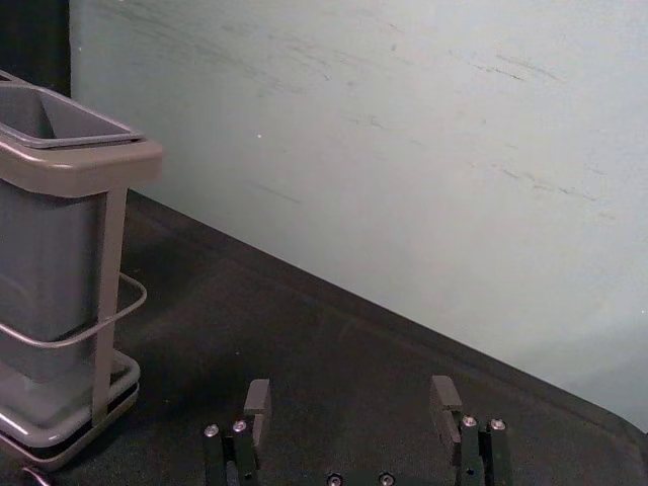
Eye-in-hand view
- What's the distance to the spot at pixel (137, 398) from the camera position? (in metres) Round it.
= 0.25
- What is the depth value of the spot at pixel (571, 281)? (in metres) Round it.
= 0.64
- what depth is the spot at pixel (78, 46) at
(in metres) Round it.
= 0.77
- Where along the depth axis is the spot at pixel (606, 135), counting from the camera? (in metres) Round it.
= 0.56
- how about the spot at pixel (555, 90), is it farther than 1 metre from the camera
(yes/no)
= No.
- Could you estimate how much farther the spot at pixel (557, 249) is from the camera than the spot at pixel (117, 129)? (in metres) Round it.
= 0.46
